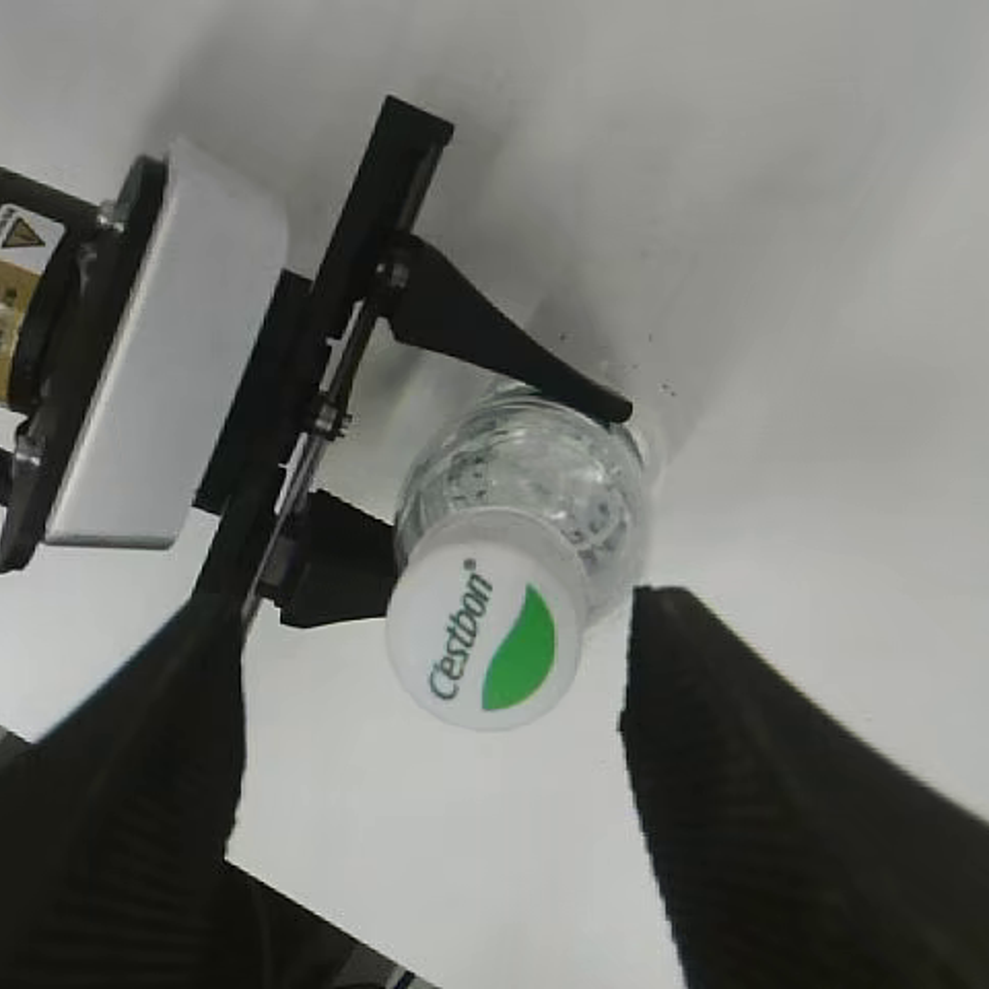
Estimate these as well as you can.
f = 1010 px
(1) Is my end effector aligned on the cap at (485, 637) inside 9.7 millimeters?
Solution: No
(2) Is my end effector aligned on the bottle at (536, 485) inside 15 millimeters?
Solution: No
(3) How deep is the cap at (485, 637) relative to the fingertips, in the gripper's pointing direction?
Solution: Looks like 3.3 centimeters.
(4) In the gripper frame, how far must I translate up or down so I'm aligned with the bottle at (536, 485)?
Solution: It's 2.3 centimeters down.
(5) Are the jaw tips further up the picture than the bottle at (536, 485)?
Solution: No.
